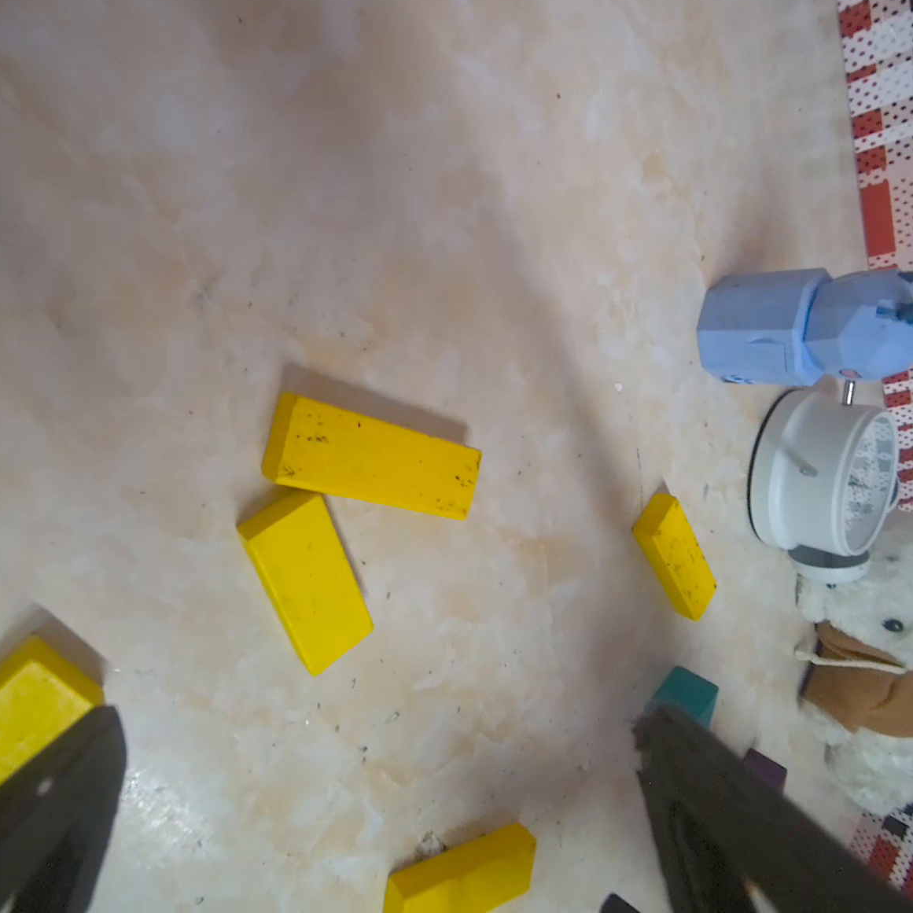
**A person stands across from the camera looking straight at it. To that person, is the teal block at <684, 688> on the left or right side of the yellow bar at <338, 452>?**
Left

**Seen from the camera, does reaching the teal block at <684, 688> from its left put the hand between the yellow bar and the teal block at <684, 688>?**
Yes

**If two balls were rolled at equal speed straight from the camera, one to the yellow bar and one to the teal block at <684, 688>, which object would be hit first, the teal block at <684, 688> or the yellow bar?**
The yellow bar

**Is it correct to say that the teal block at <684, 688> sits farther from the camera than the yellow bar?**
Yes

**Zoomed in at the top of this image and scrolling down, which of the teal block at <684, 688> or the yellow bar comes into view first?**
The yellow bar

